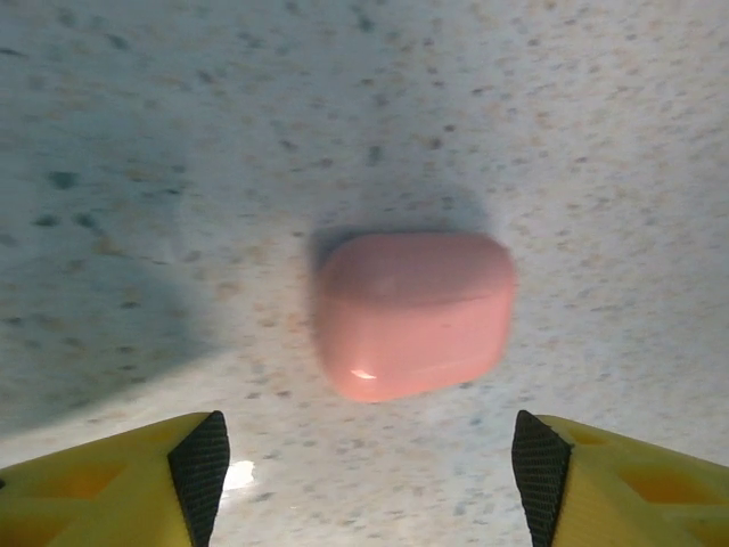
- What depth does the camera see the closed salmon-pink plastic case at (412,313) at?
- 110 mm
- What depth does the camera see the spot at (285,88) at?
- 105 mm
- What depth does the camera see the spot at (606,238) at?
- 175 mm
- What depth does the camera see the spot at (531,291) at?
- 160 mm
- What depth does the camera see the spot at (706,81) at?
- 185 mm
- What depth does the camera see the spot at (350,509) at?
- 141 mm
